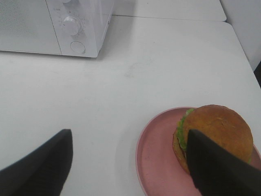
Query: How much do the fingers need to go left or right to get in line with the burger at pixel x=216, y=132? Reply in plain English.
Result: Measured left/right from the fingertips, the burger at pixel x=216, y=132 sits 0.105 metres right.
